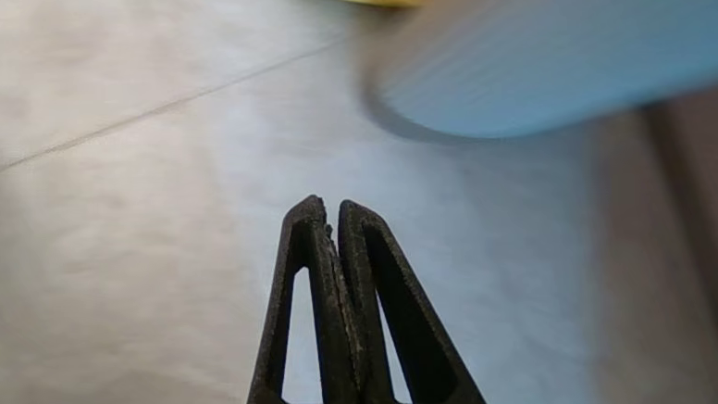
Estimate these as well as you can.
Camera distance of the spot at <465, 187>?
79.6 cm.

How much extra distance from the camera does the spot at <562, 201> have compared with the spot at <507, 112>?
26.4 cm.

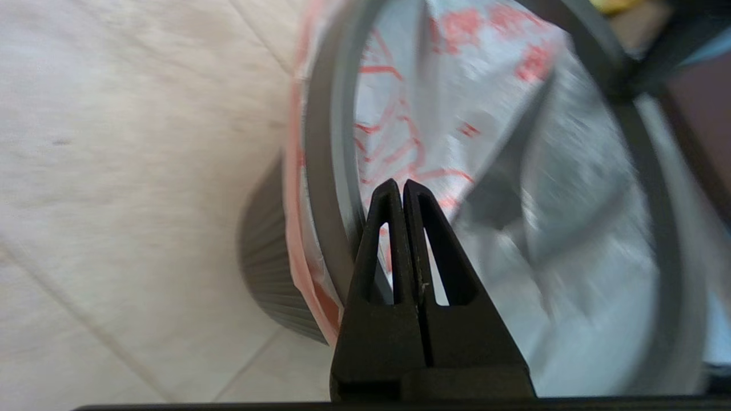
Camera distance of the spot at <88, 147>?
32.0 cm.

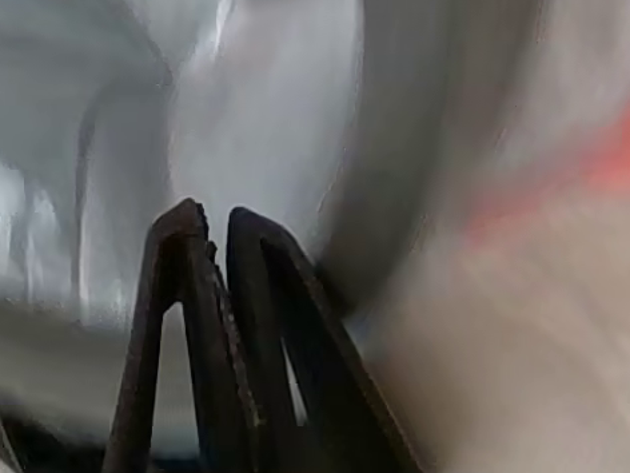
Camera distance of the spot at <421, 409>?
61.0 cm.

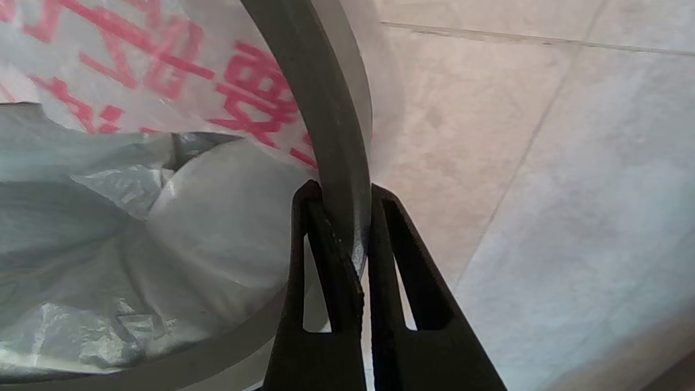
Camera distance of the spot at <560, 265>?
62.3 cm.

